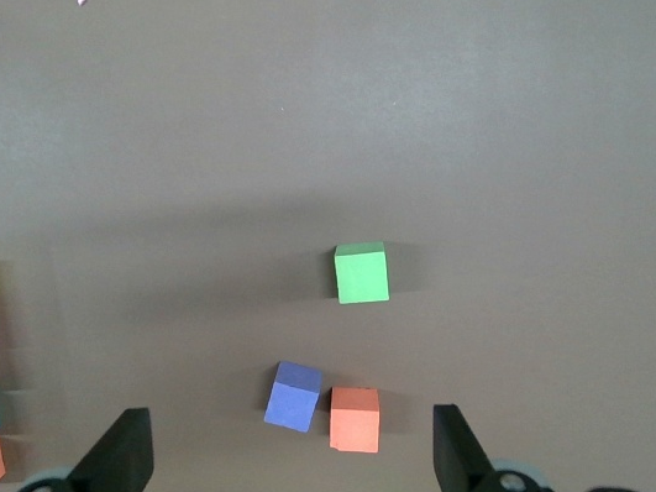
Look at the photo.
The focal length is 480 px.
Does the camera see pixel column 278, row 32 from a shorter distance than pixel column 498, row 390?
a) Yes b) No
a
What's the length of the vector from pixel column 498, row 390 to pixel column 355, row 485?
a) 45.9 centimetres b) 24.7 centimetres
b
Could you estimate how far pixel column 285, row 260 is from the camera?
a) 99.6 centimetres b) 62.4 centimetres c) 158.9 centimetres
b
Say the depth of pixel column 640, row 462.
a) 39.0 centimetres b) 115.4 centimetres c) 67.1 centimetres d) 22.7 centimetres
c
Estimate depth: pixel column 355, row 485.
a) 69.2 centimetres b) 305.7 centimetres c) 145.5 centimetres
a
